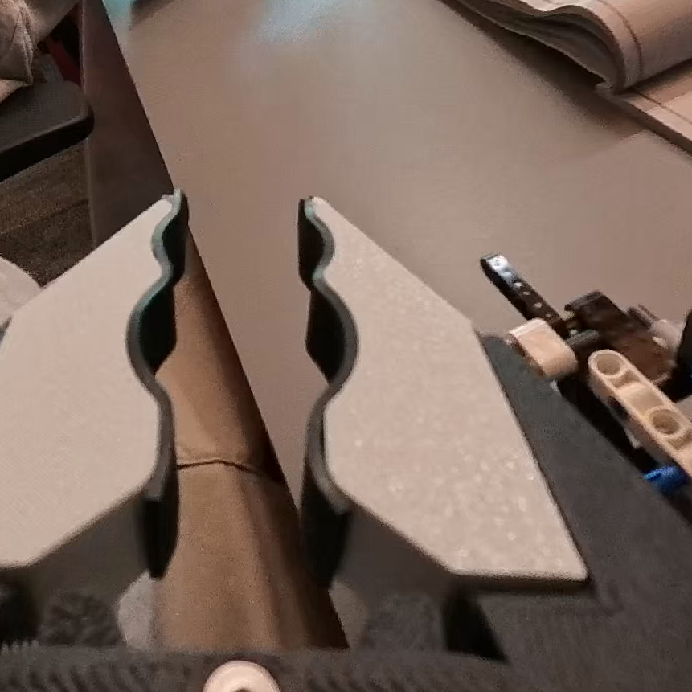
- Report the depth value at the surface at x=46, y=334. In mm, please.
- 88 millimetres
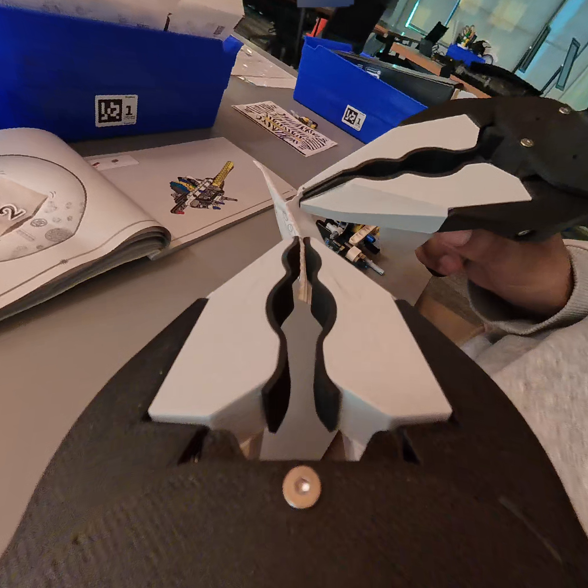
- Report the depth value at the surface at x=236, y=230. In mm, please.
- 292 millimetres
